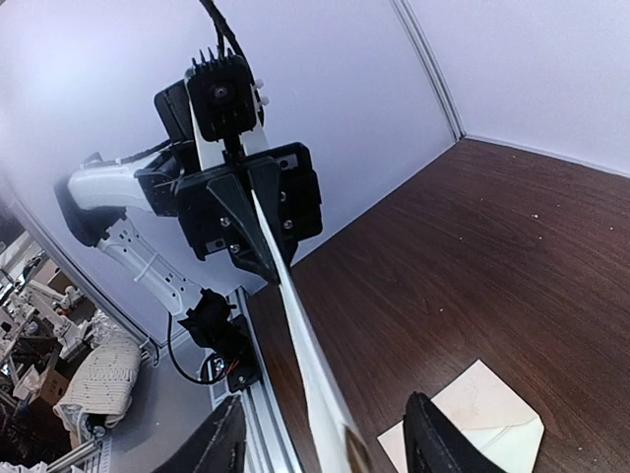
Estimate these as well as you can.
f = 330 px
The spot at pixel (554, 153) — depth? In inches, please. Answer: 22.6 in.
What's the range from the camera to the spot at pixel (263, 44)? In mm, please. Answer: 628 mm.
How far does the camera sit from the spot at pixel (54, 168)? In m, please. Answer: 0.546 m.
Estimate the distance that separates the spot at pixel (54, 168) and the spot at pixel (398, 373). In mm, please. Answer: 758 mm.
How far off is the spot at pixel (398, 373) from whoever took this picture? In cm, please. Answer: 42.0 cm.
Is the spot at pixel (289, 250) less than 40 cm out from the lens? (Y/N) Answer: Y.
